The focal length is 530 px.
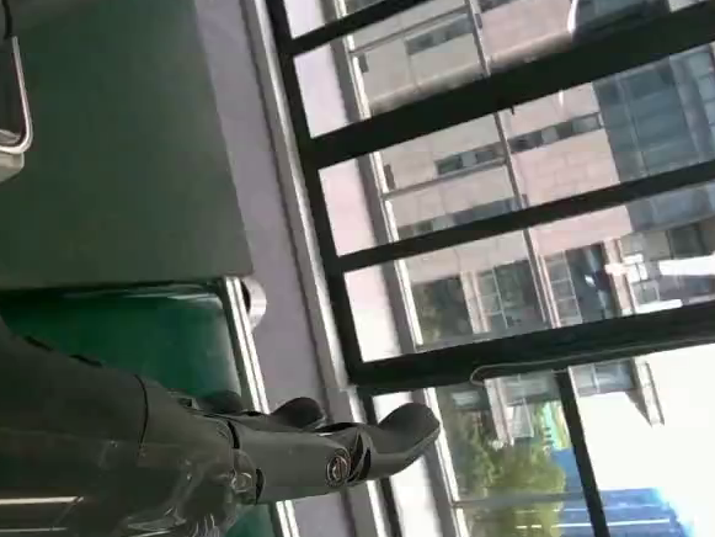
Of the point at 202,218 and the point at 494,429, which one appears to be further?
the point at 494,429

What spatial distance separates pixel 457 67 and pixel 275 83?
82.4cm

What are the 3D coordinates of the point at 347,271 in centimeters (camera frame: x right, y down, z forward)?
(-5.3, 1.5, 256.7)

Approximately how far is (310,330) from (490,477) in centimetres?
104.1

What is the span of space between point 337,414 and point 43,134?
2023 millimetres

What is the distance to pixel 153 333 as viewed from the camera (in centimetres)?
58.1

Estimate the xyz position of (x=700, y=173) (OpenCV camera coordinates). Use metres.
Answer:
(1.304, -0.364, 2.159)

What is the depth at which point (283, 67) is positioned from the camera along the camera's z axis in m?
2.58

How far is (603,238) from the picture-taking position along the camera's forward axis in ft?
7.51

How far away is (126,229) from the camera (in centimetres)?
48.2

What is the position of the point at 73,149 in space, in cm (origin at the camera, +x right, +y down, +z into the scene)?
(-24.8, -10.4, 44.3)

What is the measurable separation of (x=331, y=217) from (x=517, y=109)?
947 mm

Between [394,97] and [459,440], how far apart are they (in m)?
1.61

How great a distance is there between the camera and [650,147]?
7.305 ft

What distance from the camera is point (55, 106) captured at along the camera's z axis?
1.433 ft

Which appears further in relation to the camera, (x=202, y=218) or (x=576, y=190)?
(x=576, y=190)

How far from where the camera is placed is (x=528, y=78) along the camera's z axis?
2285mm

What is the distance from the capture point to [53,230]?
405mm

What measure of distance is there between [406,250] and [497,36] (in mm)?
1006

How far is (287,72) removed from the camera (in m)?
2.58
